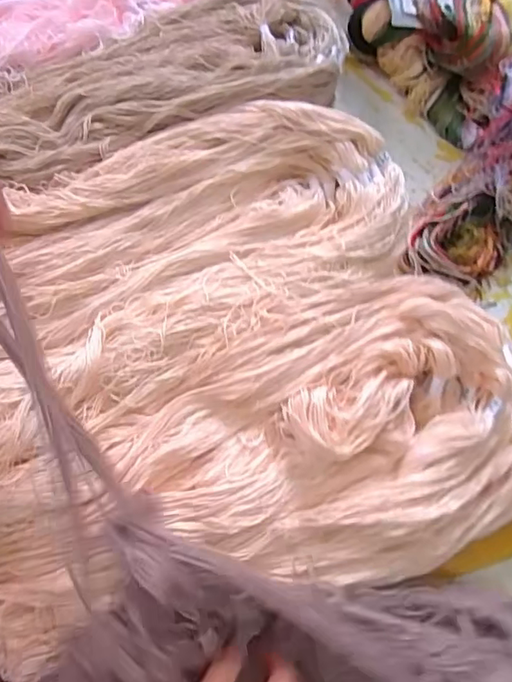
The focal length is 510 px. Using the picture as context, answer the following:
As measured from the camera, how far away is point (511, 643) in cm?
47.9

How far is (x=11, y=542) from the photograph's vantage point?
42.9 centimetres

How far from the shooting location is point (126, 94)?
1.617 feet

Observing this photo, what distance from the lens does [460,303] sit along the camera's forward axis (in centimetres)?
53.0

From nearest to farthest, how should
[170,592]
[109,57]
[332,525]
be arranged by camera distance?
1. [170,592]
2. [332,525]
3. [109,57]

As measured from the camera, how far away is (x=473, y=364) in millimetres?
494

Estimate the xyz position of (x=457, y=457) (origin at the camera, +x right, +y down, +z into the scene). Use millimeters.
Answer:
(160, 87, 483)

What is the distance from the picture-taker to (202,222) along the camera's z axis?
0.514 meters

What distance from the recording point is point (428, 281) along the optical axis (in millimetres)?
523

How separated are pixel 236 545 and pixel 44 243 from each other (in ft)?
1.033

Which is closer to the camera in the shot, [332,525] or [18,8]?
[332,525]

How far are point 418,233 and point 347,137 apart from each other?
0.134 metres

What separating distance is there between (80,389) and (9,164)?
0.238 meters

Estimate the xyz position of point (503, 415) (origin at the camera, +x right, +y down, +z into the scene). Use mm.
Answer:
(202, 53, 493)

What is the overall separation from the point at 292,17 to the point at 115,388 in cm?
47.3

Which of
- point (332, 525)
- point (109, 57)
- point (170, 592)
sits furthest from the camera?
point (109, 57)

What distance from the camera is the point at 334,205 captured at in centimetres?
52.2

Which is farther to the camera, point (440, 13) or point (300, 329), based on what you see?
point (440, 13)

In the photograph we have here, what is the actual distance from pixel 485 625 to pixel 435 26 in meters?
0.563

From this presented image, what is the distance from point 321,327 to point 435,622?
239 millimetres

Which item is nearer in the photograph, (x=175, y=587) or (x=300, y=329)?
(x=175, y=587)

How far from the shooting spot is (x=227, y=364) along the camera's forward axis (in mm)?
470

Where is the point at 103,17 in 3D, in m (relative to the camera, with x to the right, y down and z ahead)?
(-0.183, -0.393, 0.535)
